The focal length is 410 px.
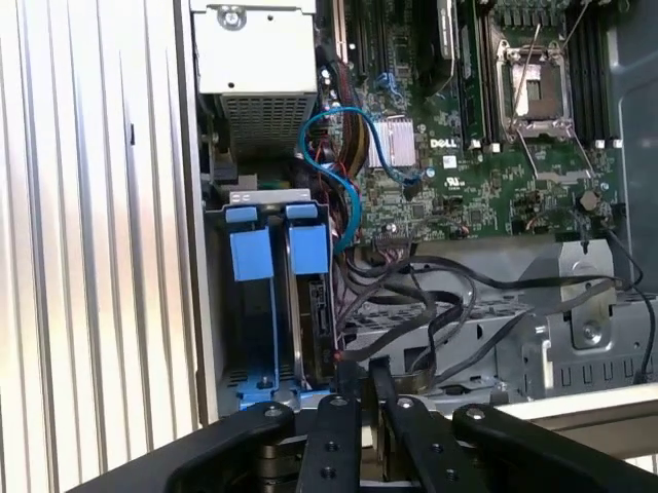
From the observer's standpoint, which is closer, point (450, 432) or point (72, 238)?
point (450, 432)

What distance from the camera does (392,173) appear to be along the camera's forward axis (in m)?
0.373

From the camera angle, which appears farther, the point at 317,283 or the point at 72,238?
the point at 72,238

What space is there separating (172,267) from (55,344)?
4.55 inches

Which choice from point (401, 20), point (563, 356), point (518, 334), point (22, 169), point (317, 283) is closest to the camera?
point (317, 283)

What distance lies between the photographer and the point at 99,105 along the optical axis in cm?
35.6

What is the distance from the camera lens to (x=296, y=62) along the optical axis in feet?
0.710

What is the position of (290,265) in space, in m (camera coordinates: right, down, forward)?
(-0.021, 0.008, 0.227)

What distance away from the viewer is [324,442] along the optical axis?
88 mm

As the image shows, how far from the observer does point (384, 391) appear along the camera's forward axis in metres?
0.120

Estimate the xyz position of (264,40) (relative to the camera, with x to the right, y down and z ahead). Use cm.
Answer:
(-3.4, -11.2, 21.4)

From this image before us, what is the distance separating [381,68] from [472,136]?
10.4 cm

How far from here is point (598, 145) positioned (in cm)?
39.5

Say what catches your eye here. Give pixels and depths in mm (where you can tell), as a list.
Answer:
- blue cable (353,201)
- disk (307,318): 229 mm

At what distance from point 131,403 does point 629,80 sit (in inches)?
22.20

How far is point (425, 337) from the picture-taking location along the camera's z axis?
0.297 m

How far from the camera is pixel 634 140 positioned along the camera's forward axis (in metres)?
0.401

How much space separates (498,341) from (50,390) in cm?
36.4
